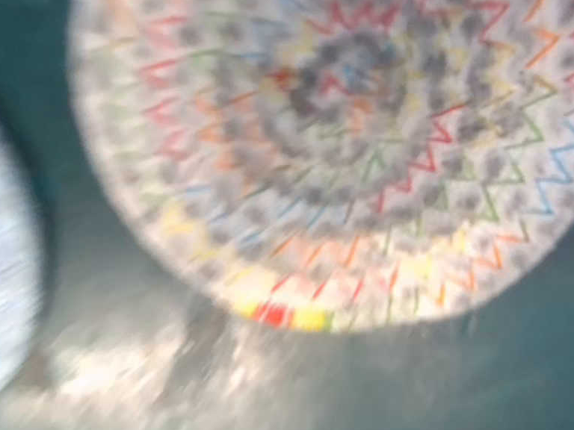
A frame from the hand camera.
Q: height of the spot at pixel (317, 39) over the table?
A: 0mm
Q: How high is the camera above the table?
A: 110mm
